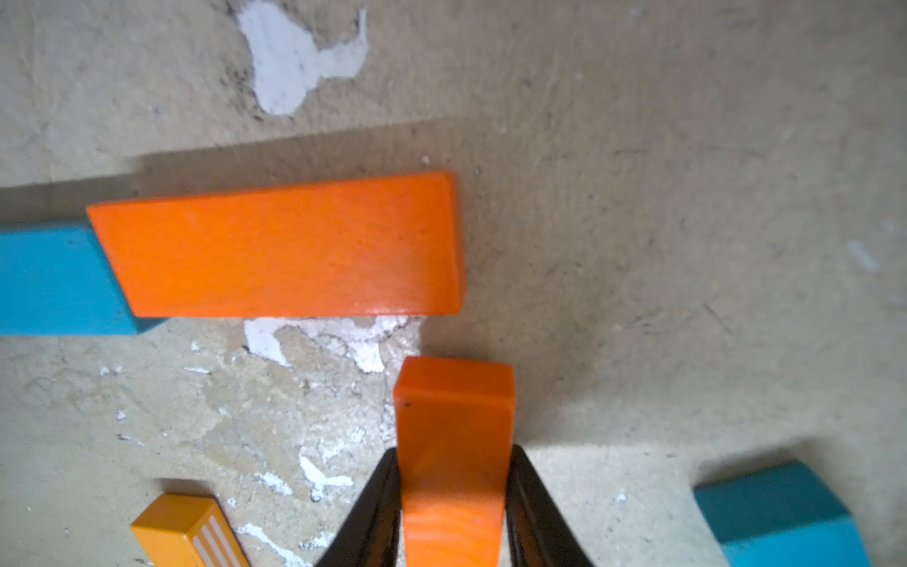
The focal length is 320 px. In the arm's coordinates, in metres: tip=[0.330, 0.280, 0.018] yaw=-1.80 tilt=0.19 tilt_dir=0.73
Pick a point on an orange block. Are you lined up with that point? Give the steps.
Orange block: pixel (454, 407)
Going straight down, the gripper lands at: (453, 463)
Offset right in the picture ~ 0.002 m
Offset up in the picture ~ 0.029 m
Picture right, in the arm's axes = (cos(yaw), sin(yaw)) = (cos(-1.80), sin(-1.80)) = (-0.227, -0.974)
Picture up, in the arm's axes = (-sin(yaw), cos(yaw)) = (0.974, -0.227)
Move = offset right * picture right + offset up * picture up = 0.002 * (-0.227, -0.974) + 0.029 * (0.974, -0.227) = (0.028, -0.009) m
Goal = tip + move = (0.330, 0.280) + (0.028, -0.009) = (0.358, 0.271) m
Distance to move = sqrt(0.028**2 + (-0.009)**2) = 0.029 m
Lined up (within 0.02 m)? 0.029 >= 0.02, so no
